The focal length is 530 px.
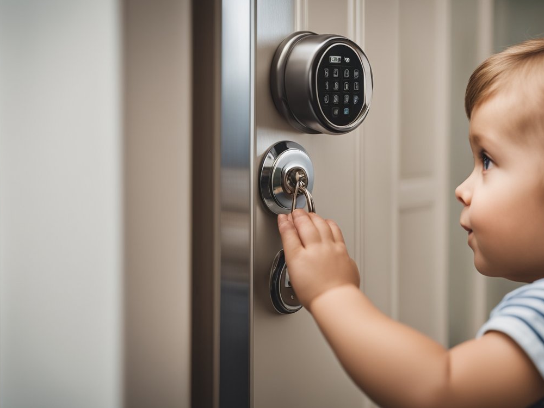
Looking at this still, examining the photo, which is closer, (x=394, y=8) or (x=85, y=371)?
(x=85, y=371)

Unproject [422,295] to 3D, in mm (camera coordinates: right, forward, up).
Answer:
(227, 791, -138)

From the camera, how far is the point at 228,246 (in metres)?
0.50

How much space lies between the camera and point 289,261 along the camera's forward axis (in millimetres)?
494

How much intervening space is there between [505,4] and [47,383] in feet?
3.79

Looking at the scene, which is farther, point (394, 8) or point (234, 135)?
point (394, 8)

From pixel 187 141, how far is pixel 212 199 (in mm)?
59

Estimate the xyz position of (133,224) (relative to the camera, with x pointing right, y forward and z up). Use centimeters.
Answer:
(-12, 46, -2)

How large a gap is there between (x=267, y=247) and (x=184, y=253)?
3.1 inches

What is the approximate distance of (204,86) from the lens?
20.1 inches

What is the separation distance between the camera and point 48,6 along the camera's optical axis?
466mm

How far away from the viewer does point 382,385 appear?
1.42ft

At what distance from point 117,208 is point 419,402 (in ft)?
0.96

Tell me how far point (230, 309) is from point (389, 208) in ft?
0.91

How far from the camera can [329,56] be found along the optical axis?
1.63 feet

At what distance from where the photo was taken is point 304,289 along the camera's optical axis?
485 millimetres

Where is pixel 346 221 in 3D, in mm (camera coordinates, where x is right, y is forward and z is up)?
(86, 604, -20)

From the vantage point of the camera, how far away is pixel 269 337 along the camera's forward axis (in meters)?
0.52

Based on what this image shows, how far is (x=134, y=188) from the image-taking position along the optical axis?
18.1 inches

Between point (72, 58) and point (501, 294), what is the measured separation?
0.99 meters

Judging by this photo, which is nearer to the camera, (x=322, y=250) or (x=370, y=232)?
(x=322, y=250)
